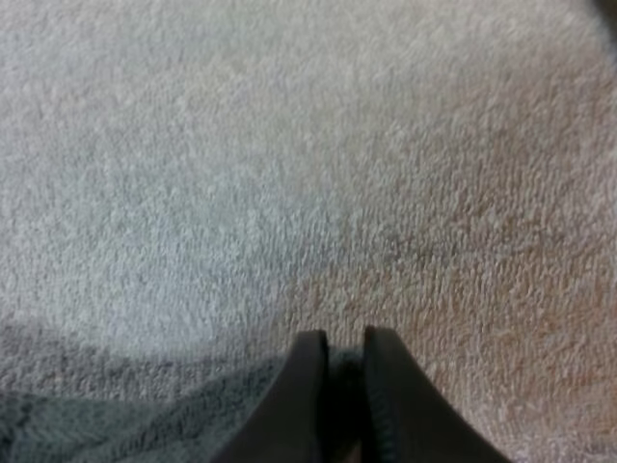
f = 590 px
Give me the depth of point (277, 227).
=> about 24.2 cm
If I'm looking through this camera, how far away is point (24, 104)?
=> about 27.6 cm
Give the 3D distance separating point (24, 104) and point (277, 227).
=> about 13.7 cm
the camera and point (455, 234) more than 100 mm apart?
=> yes
